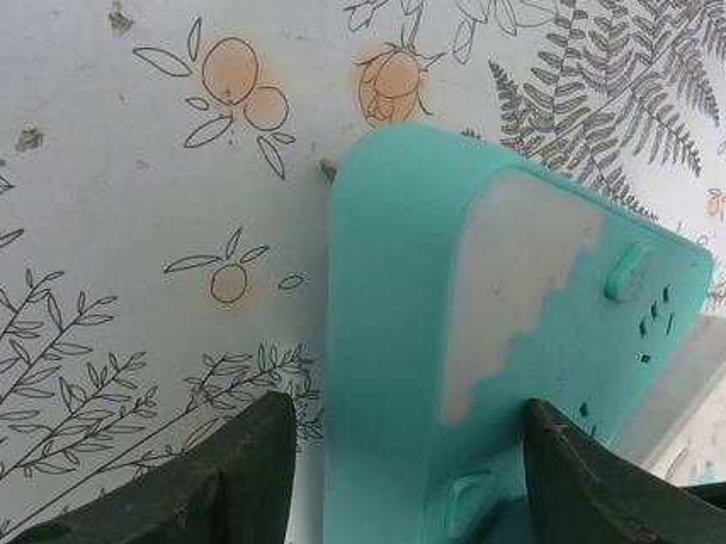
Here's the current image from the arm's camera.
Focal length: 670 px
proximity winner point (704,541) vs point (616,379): point (704,541)
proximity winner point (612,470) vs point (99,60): point (612,470)
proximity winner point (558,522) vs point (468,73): point (558,522)
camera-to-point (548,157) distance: 19 centimetres
